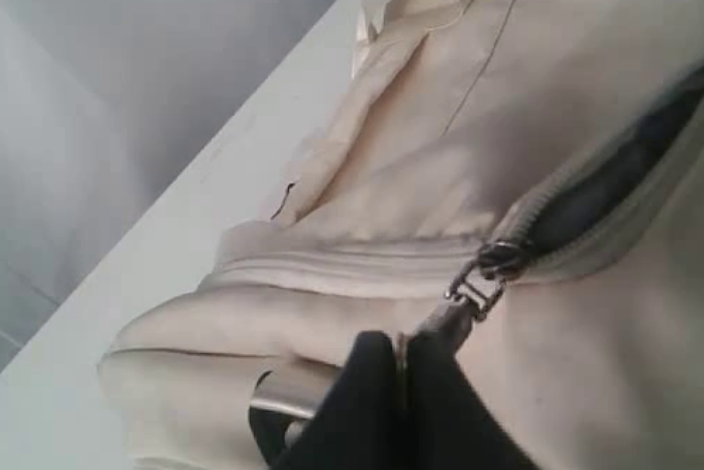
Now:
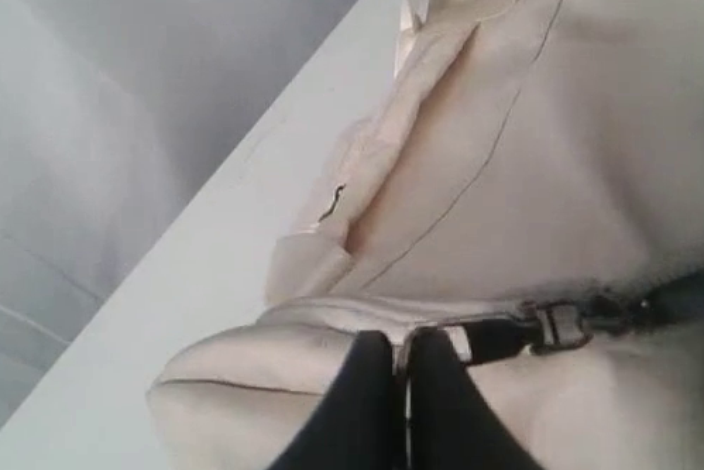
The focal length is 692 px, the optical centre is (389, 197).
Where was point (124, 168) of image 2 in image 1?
[87, 174]
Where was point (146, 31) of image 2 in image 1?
[112, 40]
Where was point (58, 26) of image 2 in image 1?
[25, 32]
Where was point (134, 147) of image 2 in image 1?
[98, 153]
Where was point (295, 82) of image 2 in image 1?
[259, 93]
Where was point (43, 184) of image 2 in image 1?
[4, 186]
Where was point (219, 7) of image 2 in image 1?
[186, 19]
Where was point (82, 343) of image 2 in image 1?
[39, 345]
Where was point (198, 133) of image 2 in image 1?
[162, 141]
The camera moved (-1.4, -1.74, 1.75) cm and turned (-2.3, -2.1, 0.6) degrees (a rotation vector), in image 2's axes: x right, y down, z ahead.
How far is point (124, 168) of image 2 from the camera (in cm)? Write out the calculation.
Same point in image 1: (87, 174)
Lens distortion: small
Without the rotation = (87, 174) rotated by (2.3, 2.1, -0.6) degrees = (116, 150)
Parallax in y = 150 − 168 = -18 px
Pixels from centre = 150 − 197 = -47 px
Depth = (focal length × move down − pixels from centre × move ahead) / parallax = (692 × (-1.74) − (-47) × 1.75) / (-18) = (-1204.08 − (-82.25)) / (-18) = -1121.83 / (-18) = 62.3 cm
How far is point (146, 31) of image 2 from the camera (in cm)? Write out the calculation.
Same point in image 1: (112, 40)
Lens distortion: small
Without the rotation = (112, 40) rotated by (2.3, 2.1, -0.6) degrees = (137, 16)
Parallax in y = 16 − 31 = -15 px
Pixels from centre = 16 − 197 = -181 px
Depth = (focal length × move down − pixels from centre × move ahead) / parallax = (692 × (-1.74) − (-181) × 1.75) / (-15) = (-1204.08 − (-316.75)) / (-15) = -887.33 / (-15) = 59.2 cm
